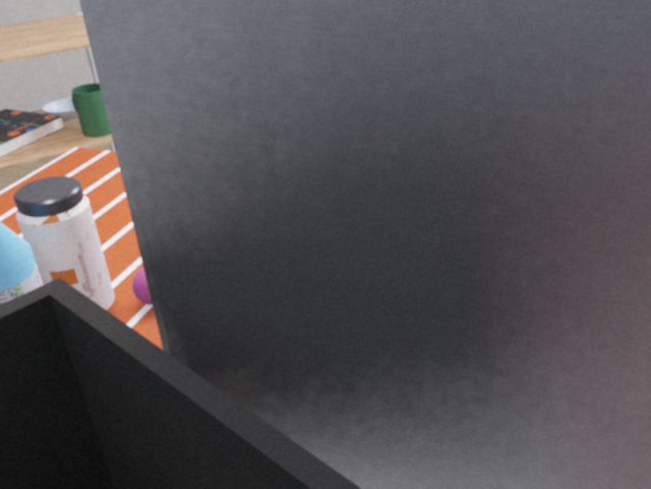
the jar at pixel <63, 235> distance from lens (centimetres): 61.4
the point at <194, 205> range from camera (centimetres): 36.1
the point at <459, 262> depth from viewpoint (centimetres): 30.8
